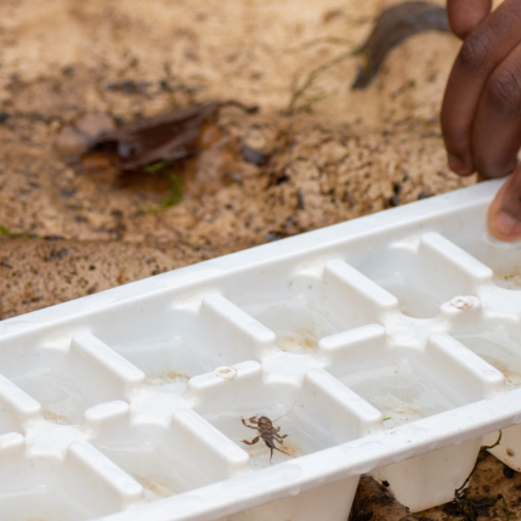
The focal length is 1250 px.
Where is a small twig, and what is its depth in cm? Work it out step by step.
Location: (315, 78)
Endpoints: (287, 108), (358, 50)
Span in pixels = √((358 - 287)² + (108 - 50)²) = 92 px
Real span ≈ 3.3 cm
Depth = focal length · real span / span in pixels = 1250 · 3.3 / 92 = 44.8 cm
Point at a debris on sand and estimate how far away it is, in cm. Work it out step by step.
Location: (141, 135)
Endpoints: (56, 147), (255, 111)
Span in pixels = √((255 - 56)² + (147 - 111)²) = 202 px
Real span ≈ 6.5 cm
Depth = focal length · real span / span in pixels = 1250 · 6.5 / 202 = 40.2 cm
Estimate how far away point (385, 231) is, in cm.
31.2
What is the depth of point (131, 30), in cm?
49.7
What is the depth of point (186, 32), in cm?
50.5
